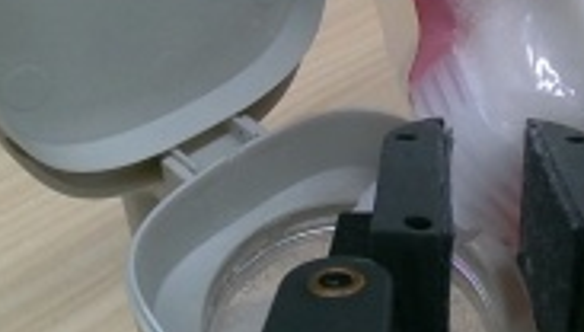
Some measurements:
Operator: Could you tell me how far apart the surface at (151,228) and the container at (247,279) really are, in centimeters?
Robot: 2.9cm.
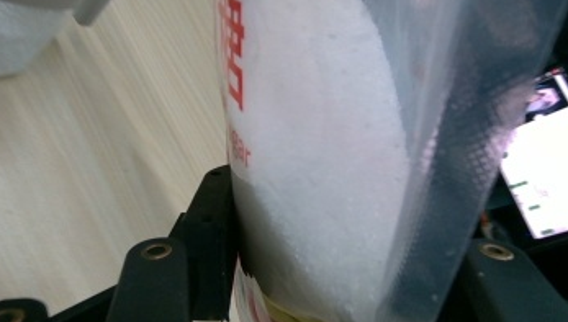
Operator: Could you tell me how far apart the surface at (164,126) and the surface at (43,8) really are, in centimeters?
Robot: 14.4cm.
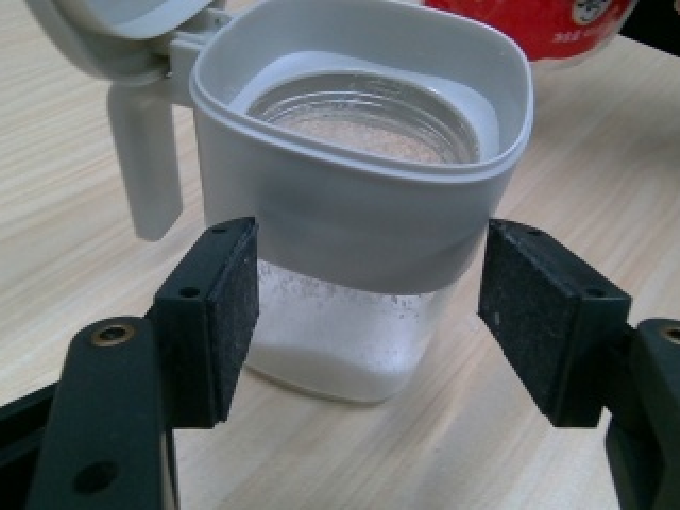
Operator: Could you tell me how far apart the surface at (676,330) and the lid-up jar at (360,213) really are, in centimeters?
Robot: 5.9cm.
